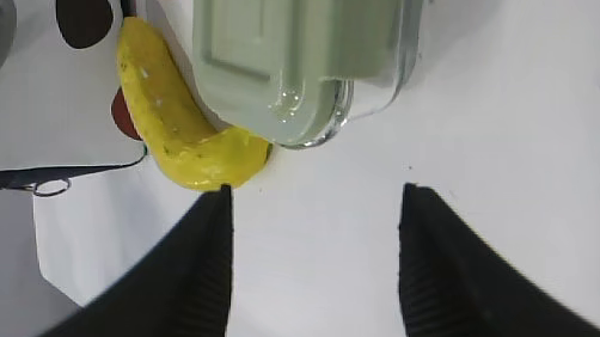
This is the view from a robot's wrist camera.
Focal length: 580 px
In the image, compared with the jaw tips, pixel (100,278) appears lower.
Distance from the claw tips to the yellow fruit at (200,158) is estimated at 21.5 cm.
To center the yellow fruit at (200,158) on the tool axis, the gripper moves 5.9 cm to the left and 9.0 cm down.
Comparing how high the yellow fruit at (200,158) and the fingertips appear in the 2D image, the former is higher.
